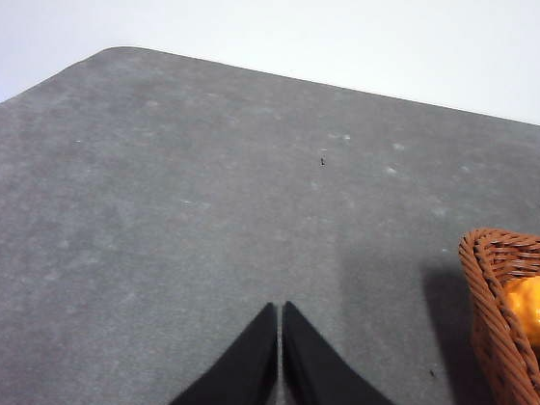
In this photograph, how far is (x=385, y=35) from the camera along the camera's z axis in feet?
2.259

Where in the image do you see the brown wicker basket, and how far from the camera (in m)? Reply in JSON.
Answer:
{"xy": [489, 296], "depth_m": 0.230}

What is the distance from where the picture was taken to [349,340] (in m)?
0.279

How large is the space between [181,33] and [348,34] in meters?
0.268

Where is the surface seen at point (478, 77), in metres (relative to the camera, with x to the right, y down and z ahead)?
(0.339, -0.203, 0.706)

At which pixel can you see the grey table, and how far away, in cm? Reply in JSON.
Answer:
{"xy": [157, 199], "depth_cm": 37.9}

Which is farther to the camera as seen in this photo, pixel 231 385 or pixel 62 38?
pixel 62 38

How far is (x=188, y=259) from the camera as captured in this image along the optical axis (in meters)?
0.321

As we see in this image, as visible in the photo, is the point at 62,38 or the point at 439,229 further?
the point at 62,38

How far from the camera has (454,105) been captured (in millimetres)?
734

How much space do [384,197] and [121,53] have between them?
0.495 m

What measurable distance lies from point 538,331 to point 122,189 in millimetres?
322

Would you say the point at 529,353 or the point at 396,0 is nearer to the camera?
the point at 529,353

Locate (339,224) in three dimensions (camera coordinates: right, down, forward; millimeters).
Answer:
(63, 20, 390)

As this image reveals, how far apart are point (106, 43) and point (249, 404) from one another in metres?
0.779

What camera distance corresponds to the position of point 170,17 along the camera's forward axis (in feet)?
2.334

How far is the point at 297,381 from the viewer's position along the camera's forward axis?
0.089 m

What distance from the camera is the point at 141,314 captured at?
0.272m

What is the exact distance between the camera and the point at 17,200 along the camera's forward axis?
0.348m
